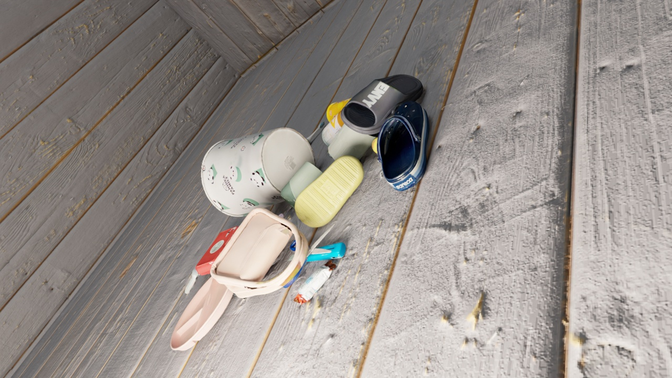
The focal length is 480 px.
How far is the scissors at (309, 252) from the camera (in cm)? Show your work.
Edge pixels: (334, 224), (287, 287)
Actual size across the view: about 16.1 cm
Size in the image = sqrt((334 - 287)^2 + (287 - 224)^2) = 79 px
Depth = focal length * actual size / size in the image = 480 * 16.1 / 79 = 97.8 cm
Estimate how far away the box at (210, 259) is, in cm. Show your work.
Edge pixels: (230, 228), (186, 294)
Actual size across the view: about 22.0 cm
Size in the image = sqrt((230 - 186)^2 + (294 - 228)^2) = 79 px
Depth = focal length * actual size / size in the image = 480 * 22.0 / 79 = 133.7 cm
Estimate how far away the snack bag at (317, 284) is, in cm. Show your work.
Edge pixels: (332, 260), (295, 302)
Actual size across the view: about 10.4 cm
Size in the image = sqrt((332 - 295)^2 + (302 - 260)^2) = 56 px
Depth = focal length * actual size / size in the image = 480 * 10.4 / 56 = 89.1 cm
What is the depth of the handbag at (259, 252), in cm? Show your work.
Edge pixels: (288, 220), (236, 296)
Actual size across the view: about 19.6 cm
Size in the image = sqrt((288 - 236)^2 + (296 - 220)^2) = 92 px
Depth = focal length * actual size / size in the image = 480 * 19.6 / 92 = 102.3 cm
